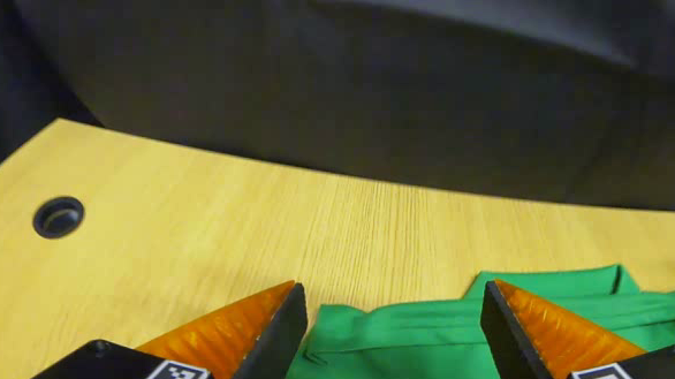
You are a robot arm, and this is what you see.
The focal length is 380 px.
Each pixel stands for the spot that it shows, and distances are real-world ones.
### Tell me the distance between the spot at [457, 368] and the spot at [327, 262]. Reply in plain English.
The direct distance between the spot at [457, 368] and the spot at [327, 262] works out to 122 mm.

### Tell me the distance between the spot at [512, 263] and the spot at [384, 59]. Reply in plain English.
The direct distance between the spot at [512, 263] and the spot at [384, 59] works out to 208 mm.

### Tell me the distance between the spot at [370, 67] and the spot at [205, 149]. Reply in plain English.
The direct distance between the spot at [370, 67] and the spot at [205, 149] works out to 190 mm.

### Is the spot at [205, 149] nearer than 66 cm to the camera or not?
yes

